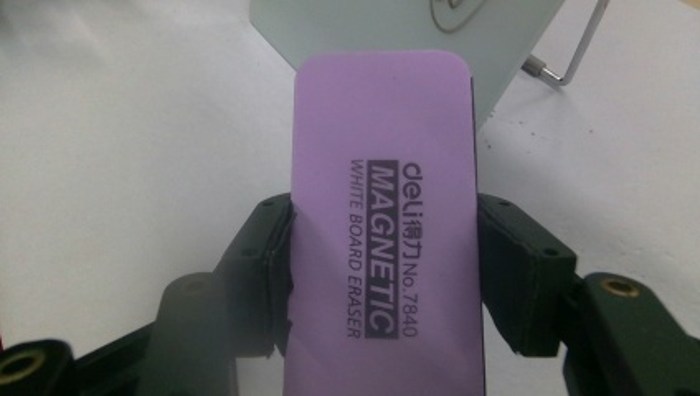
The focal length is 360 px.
### From this vantage point, how far off is the eraser located at (388,223), in cm?
8.2

### From this vantage point, how far off is the spot at (233,170), in cm?
20.7

### From this vantage point, how far off is the spot at (208,20), in cm?
28.8

### From this vantage point, how far off is the spot at (674,287), in cm?
16.6

